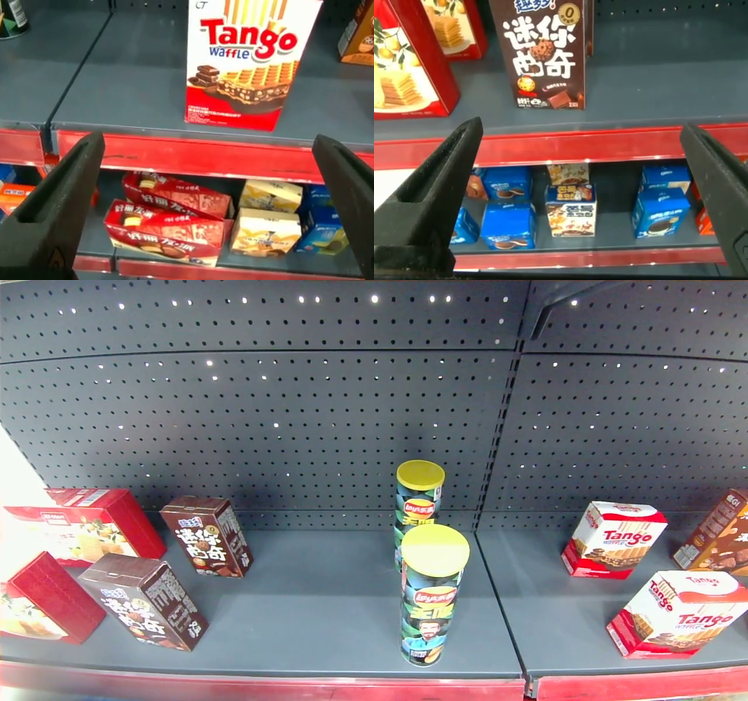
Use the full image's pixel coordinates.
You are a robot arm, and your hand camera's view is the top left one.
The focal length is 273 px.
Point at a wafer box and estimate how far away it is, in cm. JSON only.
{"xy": [247, 61], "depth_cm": 24.3}
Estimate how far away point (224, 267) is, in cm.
62.6
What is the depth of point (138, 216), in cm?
57.6
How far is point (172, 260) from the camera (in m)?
0.634
